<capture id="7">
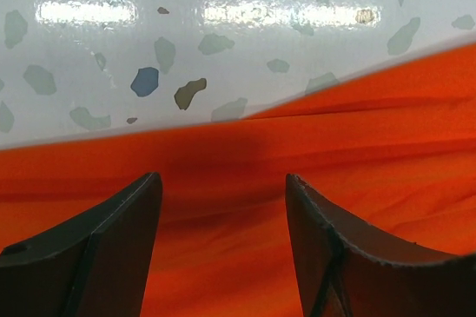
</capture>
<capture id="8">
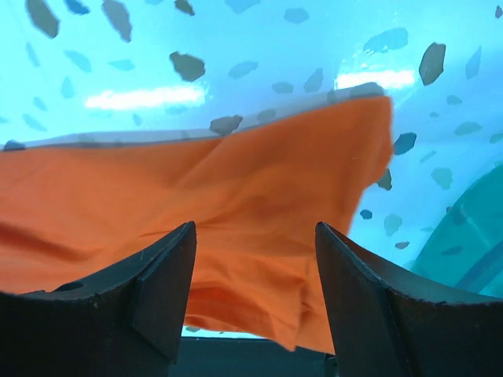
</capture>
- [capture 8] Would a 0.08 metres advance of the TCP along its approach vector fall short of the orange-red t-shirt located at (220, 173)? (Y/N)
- N.
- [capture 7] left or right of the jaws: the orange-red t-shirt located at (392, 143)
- Right.
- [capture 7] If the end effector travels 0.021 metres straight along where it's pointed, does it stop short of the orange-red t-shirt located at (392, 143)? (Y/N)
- Y.
